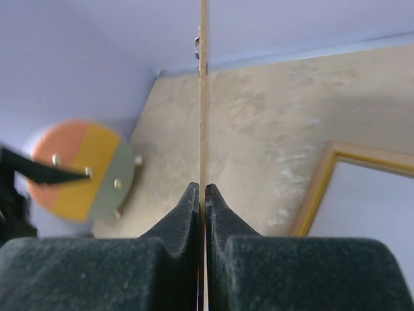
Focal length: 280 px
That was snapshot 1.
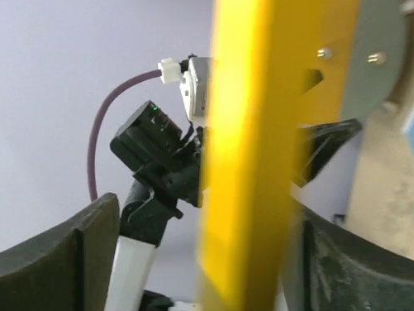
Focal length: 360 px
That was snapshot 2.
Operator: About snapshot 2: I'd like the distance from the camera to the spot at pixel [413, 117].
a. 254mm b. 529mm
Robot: b
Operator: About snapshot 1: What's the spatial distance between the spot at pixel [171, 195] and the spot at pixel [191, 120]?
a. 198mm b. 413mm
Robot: a
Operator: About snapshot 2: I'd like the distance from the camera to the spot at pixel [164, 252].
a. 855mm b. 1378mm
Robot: a
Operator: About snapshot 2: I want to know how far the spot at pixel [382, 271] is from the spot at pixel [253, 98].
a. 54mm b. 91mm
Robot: a
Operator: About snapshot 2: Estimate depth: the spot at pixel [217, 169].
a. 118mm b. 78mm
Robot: a
